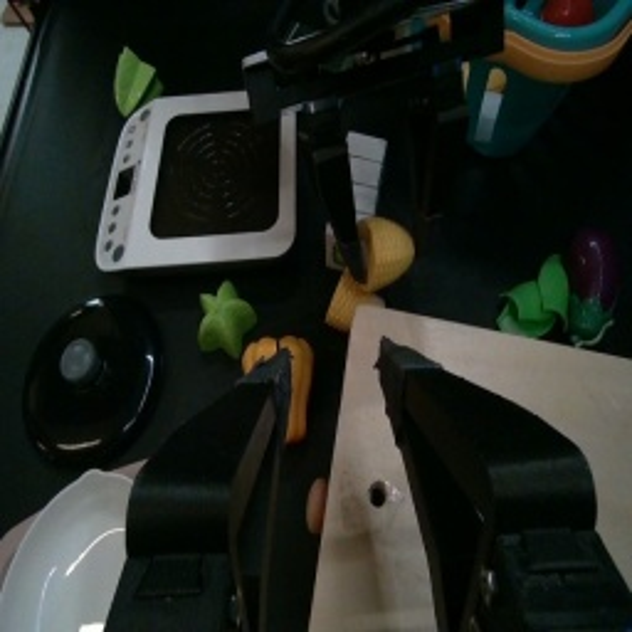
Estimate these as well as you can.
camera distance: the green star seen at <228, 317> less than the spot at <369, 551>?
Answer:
No
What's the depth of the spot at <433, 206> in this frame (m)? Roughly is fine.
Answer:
That's 0.22 m.
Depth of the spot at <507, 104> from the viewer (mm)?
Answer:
Maybe 313 mm.
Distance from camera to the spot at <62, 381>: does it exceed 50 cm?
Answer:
No
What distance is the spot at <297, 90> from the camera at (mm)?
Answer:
About 182 mm from the camera.
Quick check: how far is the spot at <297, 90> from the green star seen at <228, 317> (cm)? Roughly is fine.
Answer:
About 15 cm, straight-line.
